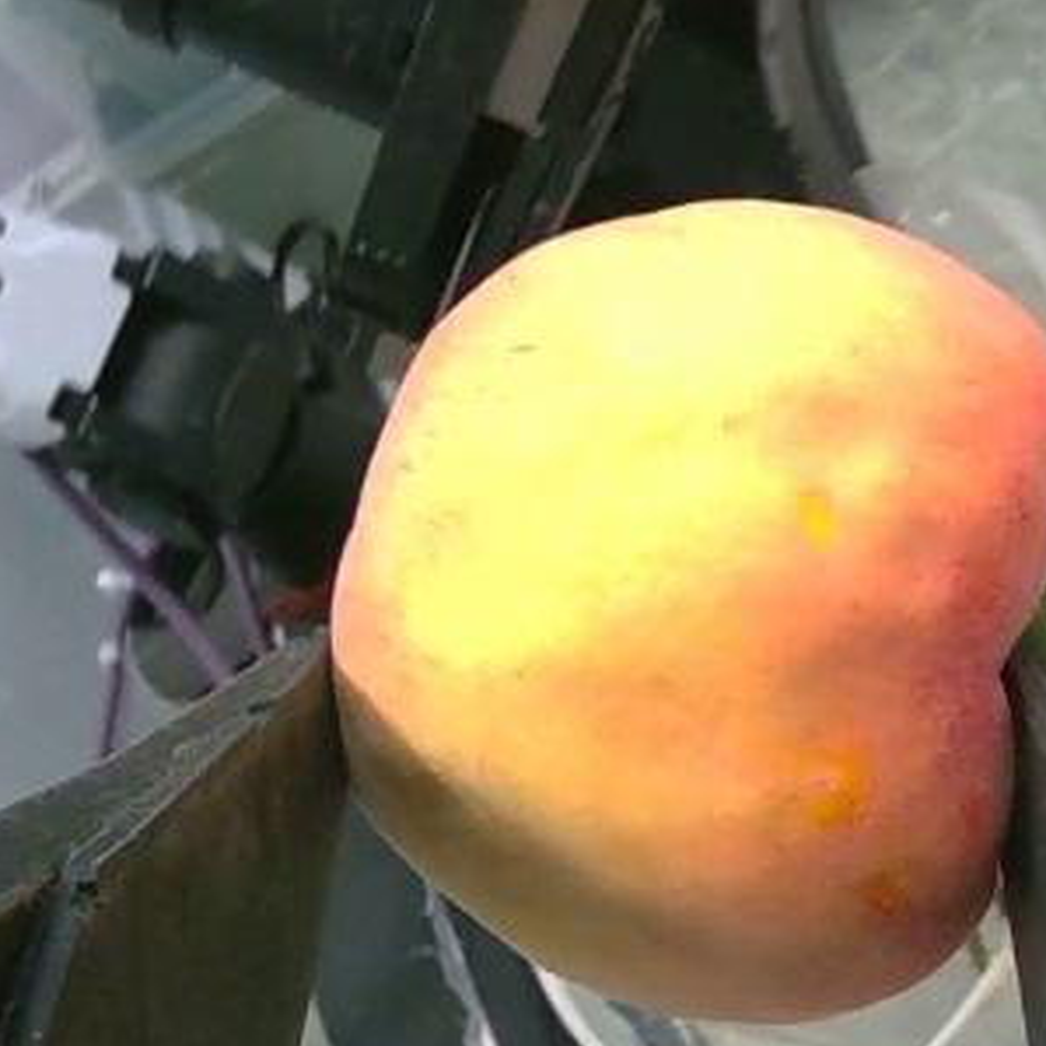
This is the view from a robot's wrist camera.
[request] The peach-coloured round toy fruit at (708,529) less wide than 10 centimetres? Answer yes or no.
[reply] yes
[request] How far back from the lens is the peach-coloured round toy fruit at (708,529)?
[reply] 121 millimetres
